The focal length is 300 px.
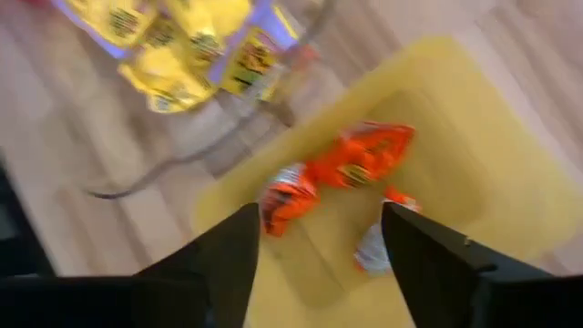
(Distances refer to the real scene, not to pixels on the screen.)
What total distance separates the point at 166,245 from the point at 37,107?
192 mm

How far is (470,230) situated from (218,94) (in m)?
0.225

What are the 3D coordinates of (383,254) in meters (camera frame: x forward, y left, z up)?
(0.196, -0.058, -0.060)

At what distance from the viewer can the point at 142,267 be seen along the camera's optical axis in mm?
261

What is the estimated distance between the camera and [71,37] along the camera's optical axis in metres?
0.284

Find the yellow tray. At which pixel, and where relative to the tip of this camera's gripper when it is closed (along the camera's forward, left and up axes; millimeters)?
[474, 118], offset (106, -119, 51)

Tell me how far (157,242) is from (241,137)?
0.121 m

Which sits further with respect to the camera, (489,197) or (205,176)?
(205,176)

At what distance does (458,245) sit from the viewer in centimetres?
7.0

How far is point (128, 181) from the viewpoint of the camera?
0.267 meters

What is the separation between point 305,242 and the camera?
0.234 metres

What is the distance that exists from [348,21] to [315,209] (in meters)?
0.152

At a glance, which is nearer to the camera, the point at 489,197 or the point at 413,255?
the point at 413,255

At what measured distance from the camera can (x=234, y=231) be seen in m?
0.079

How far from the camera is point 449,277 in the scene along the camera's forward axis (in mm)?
67

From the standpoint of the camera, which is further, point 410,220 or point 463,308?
point 410,220

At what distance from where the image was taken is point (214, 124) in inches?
9.94

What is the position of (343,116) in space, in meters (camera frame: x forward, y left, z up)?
(0.232, -0.037, 0.037)
